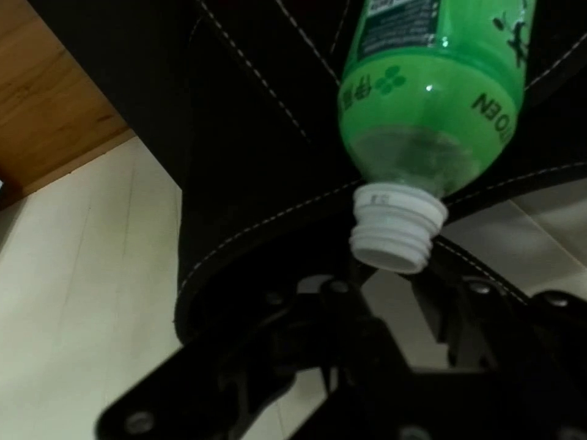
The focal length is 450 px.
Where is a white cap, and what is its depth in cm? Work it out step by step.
Pixel: (394, 228)
Edges: (385, 269), (404, 185)
Size in pixels = √((404 - 385)² + (269 - 185)²) = 86 px
True size ≈ 2.9 cm
Distance from the camera = focal length × true size / size in pixels = 450 × 2.9 / 86 = 15.2 cm
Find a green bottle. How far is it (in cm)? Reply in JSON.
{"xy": [435, 110], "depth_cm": 14.4}
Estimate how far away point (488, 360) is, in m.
0.098
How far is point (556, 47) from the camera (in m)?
0.209
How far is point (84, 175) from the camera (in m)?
0.880
